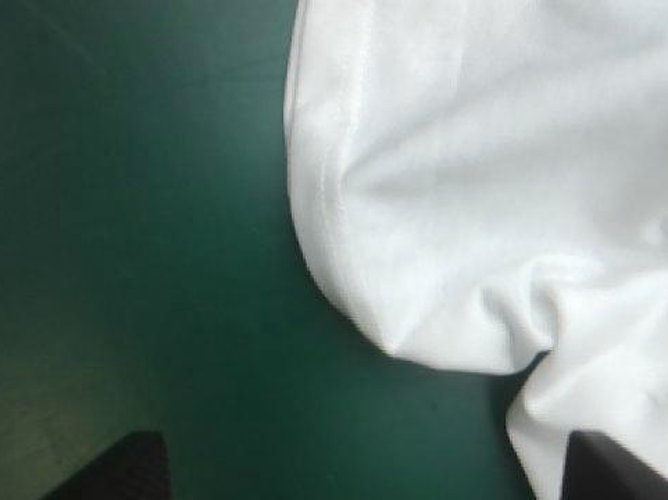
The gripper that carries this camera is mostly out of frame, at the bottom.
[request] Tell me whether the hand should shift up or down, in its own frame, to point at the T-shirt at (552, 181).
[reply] up
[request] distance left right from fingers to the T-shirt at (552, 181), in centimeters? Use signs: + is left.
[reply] -5.8
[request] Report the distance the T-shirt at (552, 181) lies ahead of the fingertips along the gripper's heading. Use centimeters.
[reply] 11.3
